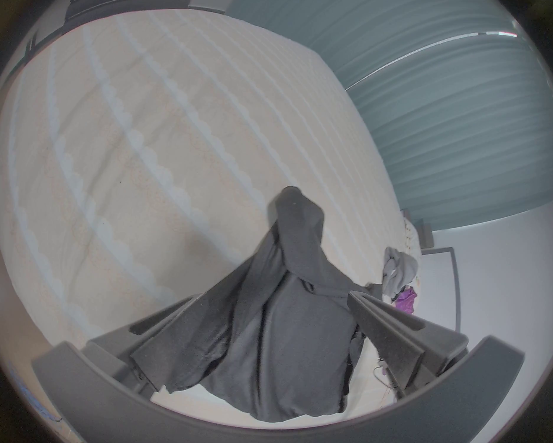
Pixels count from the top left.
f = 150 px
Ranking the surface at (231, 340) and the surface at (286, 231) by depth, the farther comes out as the surface at (286, 231).
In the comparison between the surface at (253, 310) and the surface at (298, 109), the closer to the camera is the surface at (253, 310).
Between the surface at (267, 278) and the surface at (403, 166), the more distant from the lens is the surface at (403, 166).
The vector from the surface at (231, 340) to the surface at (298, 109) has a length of 17 inches.
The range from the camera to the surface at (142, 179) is 5 inches.
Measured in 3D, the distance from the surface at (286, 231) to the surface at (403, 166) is 60 inches.
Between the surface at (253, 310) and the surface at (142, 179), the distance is 7 inches.
